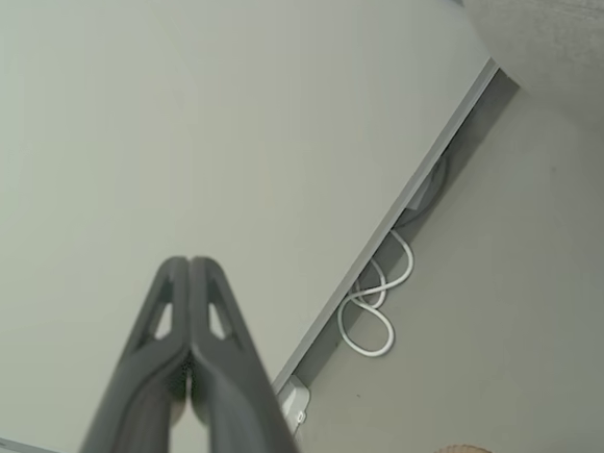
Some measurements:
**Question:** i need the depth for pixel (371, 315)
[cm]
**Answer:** 89.2 centimetres

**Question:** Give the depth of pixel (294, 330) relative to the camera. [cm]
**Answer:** 87.2 centimetres

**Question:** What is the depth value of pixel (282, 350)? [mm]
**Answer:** 885 millimetres

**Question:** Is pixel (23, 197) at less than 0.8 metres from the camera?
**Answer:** yes

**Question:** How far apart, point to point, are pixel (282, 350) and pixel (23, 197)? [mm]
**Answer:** 495 millimetres

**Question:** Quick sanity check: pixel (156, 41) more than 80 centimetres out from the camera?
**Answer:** no

